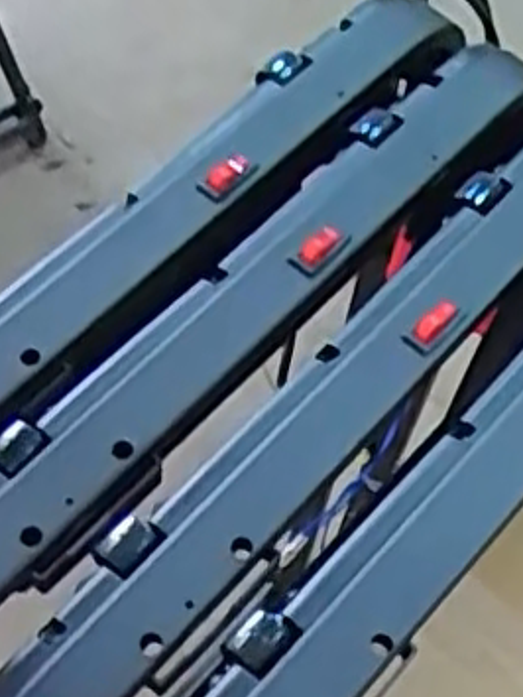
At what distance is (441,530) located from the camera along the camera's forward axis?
1.452 ft

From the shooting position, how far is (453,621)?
20.68 inches

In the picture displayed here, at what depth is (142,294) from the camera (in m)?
0.549

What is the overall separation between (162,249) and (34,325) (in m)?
0.075

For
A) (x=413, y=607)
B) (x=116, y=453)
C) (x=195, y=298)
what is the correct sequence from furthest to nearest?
(x=195, y=298)
(x=116, y=453)
(x=413, y=607)

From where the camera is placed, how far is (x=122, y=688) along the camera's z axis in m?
0.430

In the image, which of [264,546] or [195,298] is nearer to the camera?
[264,546]

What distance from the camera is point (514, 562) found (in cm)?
54.2

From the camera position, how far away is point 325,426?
1.569 feet

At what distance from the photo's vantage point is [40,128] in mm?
2306

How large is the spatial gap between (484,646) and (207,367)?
179mm

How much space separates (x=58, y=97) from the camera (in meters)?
2.894

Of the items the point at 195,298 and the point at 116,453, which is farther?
the point at 195,298

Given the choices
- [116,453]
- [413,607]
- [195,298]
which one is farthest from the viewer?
[195,298]

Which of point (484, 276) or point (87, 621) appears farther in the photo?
point (484, 276)

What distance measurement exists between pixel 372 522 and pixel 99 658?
0.115m

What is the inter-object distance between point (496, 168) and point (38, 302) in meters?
0.220

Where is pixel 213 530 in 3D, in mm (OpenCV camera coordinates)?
(-19, 71, 451)

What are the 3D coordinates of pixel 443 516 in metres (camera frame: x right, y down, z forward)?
(0.070, 0.065, 0.445)

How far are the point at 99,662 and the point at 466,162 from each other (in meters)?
0.287

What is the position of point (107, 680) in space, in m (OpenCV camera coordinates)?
(-0.058, 0.124, 0.431)

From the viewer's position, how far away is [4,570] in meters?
0.456

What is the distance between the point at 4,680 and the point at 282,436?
14.3 cm
